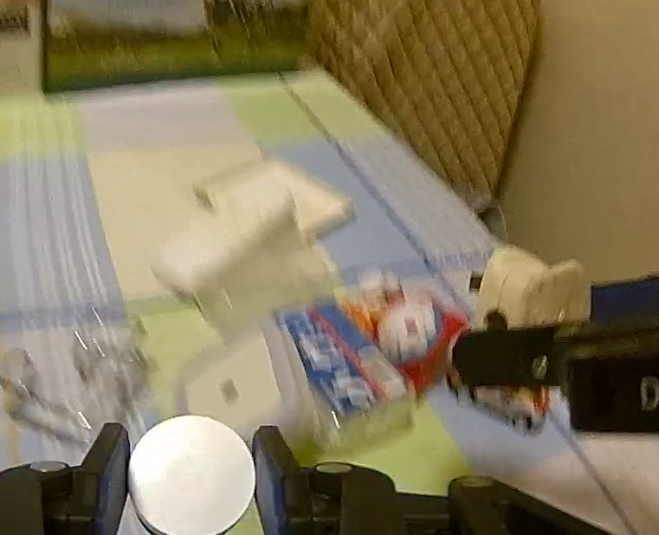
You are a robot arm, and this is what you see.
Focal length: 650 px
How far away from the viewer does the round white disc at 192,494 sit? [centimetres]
13.2

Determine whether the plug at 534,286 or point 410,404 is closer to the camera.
plug at 534,286

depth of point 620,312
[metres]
0.220

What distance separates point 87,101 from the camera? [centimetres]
54.9

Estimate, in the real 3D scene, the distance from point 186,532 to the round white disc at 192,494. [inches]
0.4

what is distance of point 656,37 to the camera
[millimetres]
811

